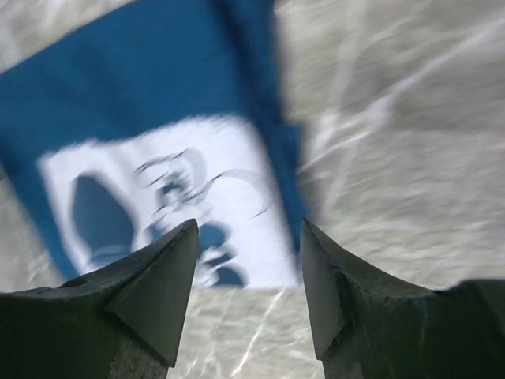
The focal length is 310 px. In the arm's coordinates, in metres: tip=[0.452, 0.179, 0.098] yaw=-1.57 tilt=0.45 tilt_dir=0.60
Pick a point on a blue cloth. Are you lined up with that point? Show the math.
Blue cloth: at (158, 62)
Going straight down, the gripper lands at: (277, 169)
Error right in the picture ~ -0.073 m
Error up in the picture ~ 0.065 m
Picture right, in the arm's axes = (cos(yaw), sin(yaw)) = (cos(-1.57), sin(-1.57)) = (0.001, -1.000)
Picture up, in the arm's axes = (-sin(yaw), cos(yaw)) = (1.000, 0.001)
Move = error right * picture right + error up * picture up = -0.073 * (0.001, -1.000) + 0.065 * (1.000, 0.001) = (0.065, 0.073) m
Goal = tip + move = (0.452, 0.179) + (0.065, 0.073) = (0.517, 0.252) m
Distance to move = sqrt(0.065**2 + 0.073**2) = 0.098 m
Lined up (within 0.02 m)? 0.098 >= 0.02, so no
